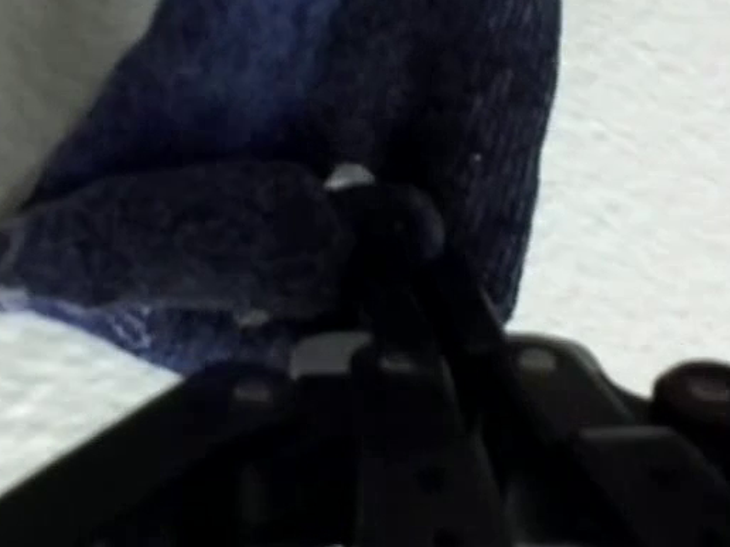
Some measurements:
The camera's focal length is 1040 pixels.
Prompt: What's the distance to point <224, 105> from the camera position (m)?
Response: about 0.173 meters

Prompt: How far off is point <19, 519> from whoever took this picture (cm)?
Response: about 9.6 centimeters

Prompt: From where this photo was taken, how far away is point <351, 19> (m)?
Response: about 0.176 meters

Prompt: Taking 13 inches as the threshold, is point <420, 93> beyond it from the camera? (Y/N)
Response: N

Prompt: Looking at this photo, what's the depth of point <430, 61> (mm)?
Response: about 174 millimeters

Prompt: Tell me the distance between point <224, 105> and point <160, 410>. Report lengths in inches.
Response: about 2.9 inches

